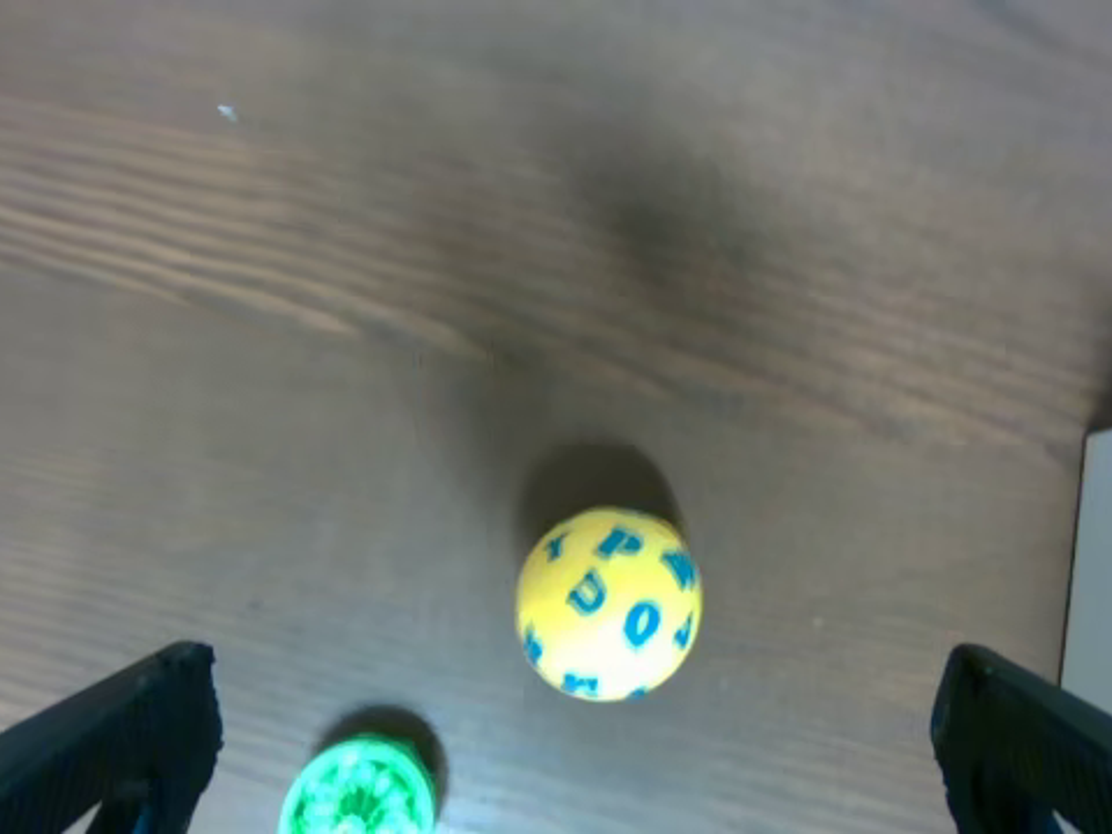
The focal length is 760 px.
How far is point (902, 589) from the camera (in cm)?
31.1
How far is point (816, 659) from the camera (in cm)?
30.2
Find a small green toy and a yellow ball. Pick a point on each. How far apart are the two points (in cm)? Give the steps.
Small green toy: pixel (362, 791), depth ≈ 25.7 cm
Yellow ball: pixel (610, 578), depth ≈ 24.0 cm
Gap across the image ≈ 11.4 cm
Depth gap = 25.7 - 24.0 = 1.7 cm
Total distance = sqrt(gap across the image^2 + depth gap^2) = sqrt(11.4^2 + 1.7^2) = 11.5 cm
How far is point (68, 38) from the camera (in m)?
0.349
